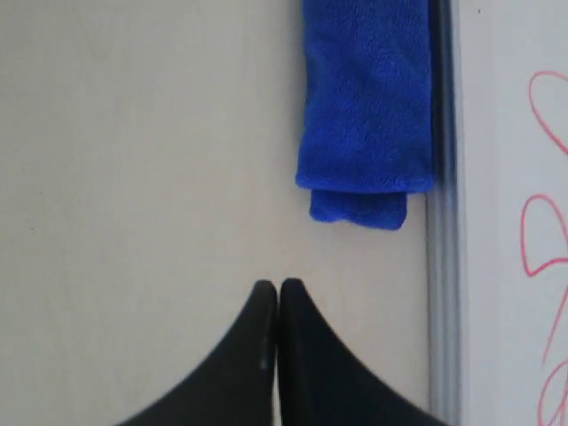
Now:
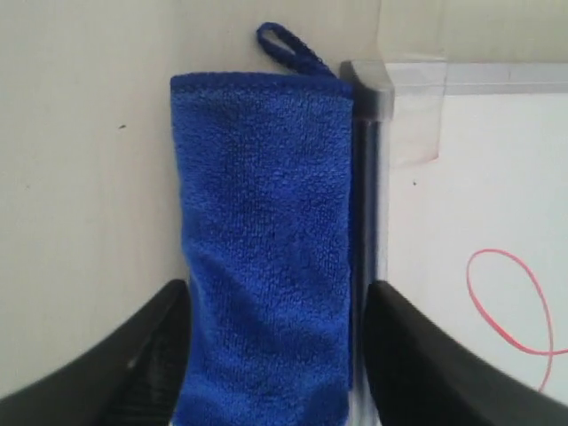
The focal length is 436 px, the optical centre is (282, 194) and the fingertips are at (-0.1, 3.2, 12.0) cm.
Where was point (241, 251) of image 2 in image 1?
[351, 20]
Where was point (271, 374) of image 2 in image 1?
[374, 114]
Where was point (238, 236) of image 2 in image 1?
[349, 9]
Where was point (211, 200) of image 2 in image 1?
out of view
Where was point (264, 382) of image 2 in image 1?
[368, 120]
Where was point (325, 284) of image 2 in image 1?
[413, 58]
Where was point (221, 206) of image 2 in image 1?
out of view
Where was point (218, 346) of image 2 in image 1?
[335, 93]
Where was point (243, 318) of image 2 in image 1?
[353, 72]
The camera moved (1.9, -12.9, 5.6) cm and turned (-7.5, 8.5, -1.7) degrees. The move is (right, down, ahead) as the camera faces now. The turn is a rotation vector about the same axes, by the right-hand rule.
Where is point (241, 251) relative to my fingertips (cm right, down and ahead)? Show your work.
Match in image 1: (351, 20)
Lens distortion: small
Without the rotation = (351, 20) rotated by (7.5, -8.5, 1.7) degrees = (294, -46)
Parallax in y = -46 − 251 = -297 px
Pixels from centre = -46 − 194 = -240 px
Depth = (focal length × move down − pixels from centre × move ahead) ÷ parallax = (436 × (-12.9) − (-240) × 5.6) ÷ (-297) = (-5624.4 − (-1344)) ÷ (-297) = -4280.4 ÷ (-297) = 14.4 cm
Right of the camera = (x − centre x) × depth ÷ focal length = (241 − 282) × 14.4 ÷ 436 = -1.4 cm
Down from the camera = (y − centre y) × depth ÷ focal length = (251 − 194) × 14.4 ÷ 436 = 1.9 cm
From the fingertips = (right, down, depth) − fingertips = (-1.4, 1.9, 14.4) − (-0.1, 3.2, 12.0) = (-1.3, -1.3, 2.4) cm
If I closed now, would that point be between the fingertips? no
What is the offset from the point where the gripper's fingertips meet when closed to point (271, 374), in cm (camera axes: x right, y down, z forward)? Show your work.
Match in image 1: (374, 114)
Lens distortion: small
Without the rotation = (374, 114) rotated by (7.5, -8.5, 1.7) degrees = (313, 57)
Parallax in y = 57 − 374 = -317 px
Pixels from centre = 57 − 194 = -137 px
Depth = (focal length × move down − pixels from centre × move ahead) ÷ parallax = (436 × (-12.9) − (-137) × 5.6) ÷ (-317) = (-5624.4 − (-767.2)) ÷ (-317) = -4857.2 ÷ (-317) = 15.3 cm
Right of the camera = (x − centre x) × depth ÷ focal length = (271 − 282) × 15.3 ÷ 436 = -0.4 cm
Down from the camera = (y − centre y) × depth ÷ focal length = (374 − 194) × 15.3 ÷ 436 = 6.3 cm
From the fingertips = (right, down, depth) − fingertips = (-0.4, 6.3, 15.3) − (-0.1, 3.2, 12.0) = (-0.3, 3.1, 3.3) cm
If I closed now, would that point be between the fingertips? no
